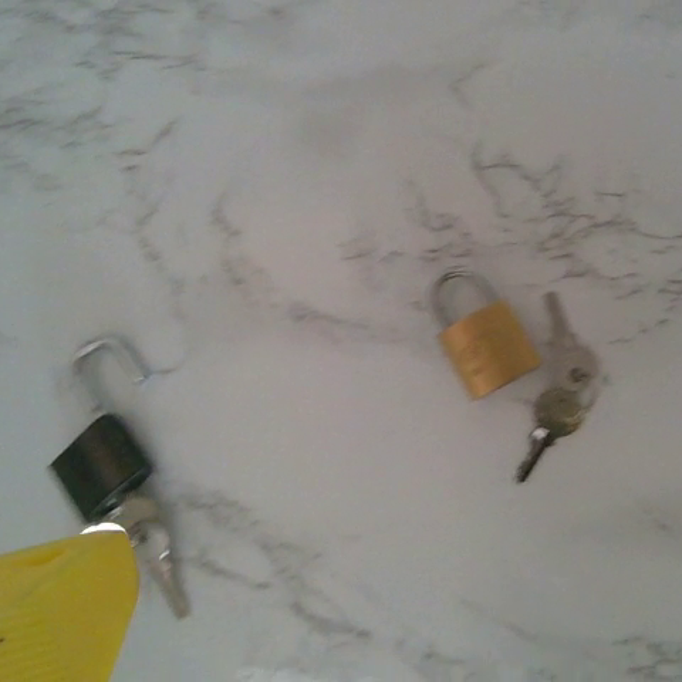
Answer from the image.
If this photo were flipped vertically, would the key at [158, 561] appear on the right or left side of the gripper?
left
If I want to set a napkin beside the key at [158, 561] on the side away from the brass padlock at [486, 351], which side of the key at [158, 561] is that in the image, left or right?
left
Tallying items from right to left across the image, does the black padlock at [98, 465] get tallied before the brass padlock at [486, 351]?
no
In the camera image, which side of the black padlock at [98, 465], left or right, is the one farther from the gripper?
left
If the photo were a map with north at the top, would the key at [158, 561] be south of the brass padlock at [486, 351]?
yes
